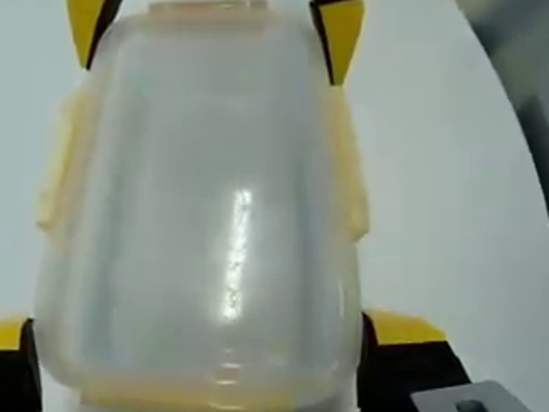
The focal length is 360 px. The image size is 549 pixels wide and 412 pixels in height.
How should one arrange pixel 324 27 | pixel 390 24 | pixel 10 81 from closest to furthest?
pixel 324 27 < pixel 10 81 < pixel 390 24

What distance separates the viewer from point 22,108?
0.206 m

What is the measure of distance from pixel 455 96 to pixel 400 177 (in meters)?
0.099

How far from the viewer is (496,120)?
0.247 meters

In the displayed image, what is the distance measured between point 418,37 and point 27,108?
328mm

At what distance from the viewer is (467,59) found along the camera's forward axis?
27.1 cm

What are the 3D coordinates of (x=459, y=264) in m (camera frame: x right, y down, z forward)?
(0.117, 0.039, 0.200)

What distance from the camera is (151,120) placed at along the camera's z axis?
0.178 m

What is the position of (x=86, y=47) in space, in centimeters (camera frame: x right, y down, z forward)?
(-9.1, -7.7, 14.5)

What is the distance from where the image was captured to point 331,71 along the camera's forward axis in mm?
164

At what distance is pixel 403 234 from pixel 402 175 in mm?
38

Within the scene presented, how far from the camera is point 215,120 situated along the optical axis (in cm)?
18.3

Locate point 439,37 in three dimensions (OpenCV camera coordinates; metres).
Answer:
(0.159, -0.143, 0.277)

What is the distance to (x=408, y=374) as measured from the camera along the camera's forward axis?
0.079 meters

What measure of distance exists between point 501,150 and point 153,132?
9.90 inches

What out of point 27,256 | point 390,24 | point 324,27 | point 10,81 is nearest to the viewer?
point 324,27

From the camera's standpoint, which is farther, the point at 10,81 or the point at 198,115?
the point at 10,81

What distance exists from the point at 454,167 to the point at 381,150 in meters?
0.057

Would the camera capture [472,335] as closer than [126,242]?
No

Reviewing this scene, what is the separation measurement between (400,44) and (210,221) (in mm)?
220

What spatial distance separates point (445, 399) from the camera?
2.64 inches

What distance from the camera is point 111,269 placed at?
14.4cm

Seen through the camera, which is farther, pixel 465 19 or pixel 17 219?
pixel 465 19
